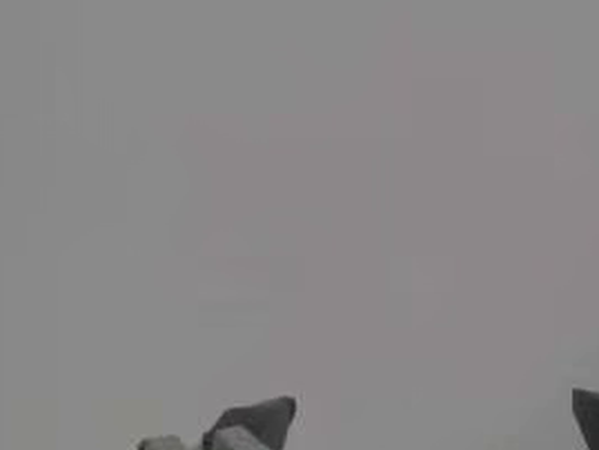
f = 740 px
The depth of pixel 506,295 is 61.1 cm.
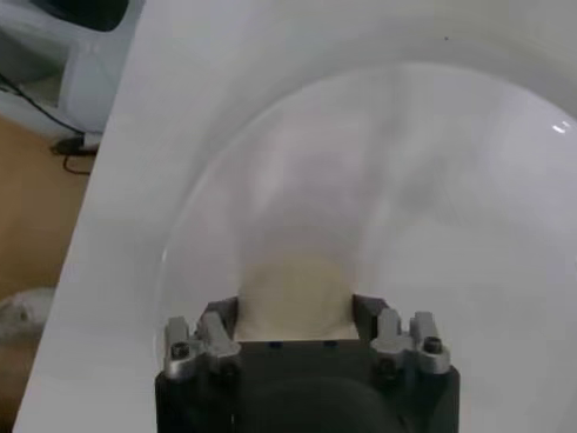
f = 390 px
The depth of the bun located at 297,294 is 22.8 cm.
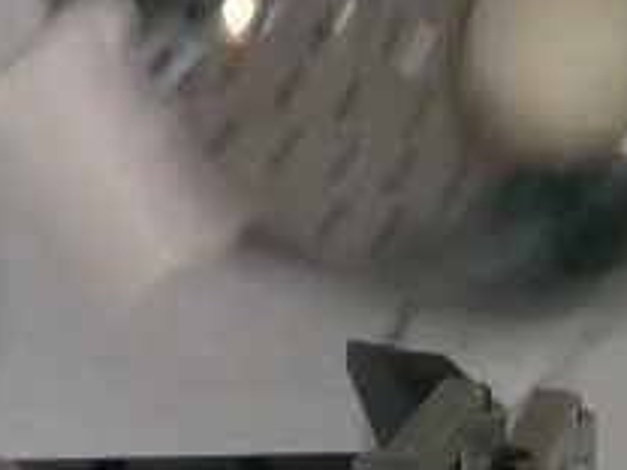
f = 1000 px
The depth of pixel 158,49 is 33.1 cm.
